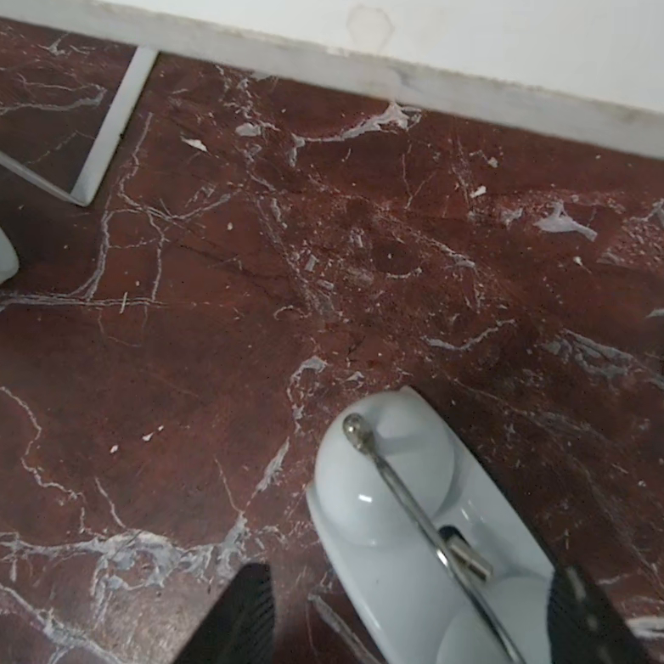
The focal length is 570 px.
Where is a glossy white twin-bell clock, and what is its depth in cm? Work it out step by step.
Pixel: (441, 644)
Edges: (371, 635), (528, 530)
Size in pixels = √((528 - 371)² + (635 - 530)²) = 189 px
Actual size ≈ 4.4 cm
Depth = focal length × actual size / size in pixels = 570 × 4.4 / 189 = 13.3 cm
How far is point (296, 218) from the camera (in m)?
0.268
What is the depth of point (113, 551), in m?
0.236
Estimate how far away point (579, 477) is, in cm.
22.2
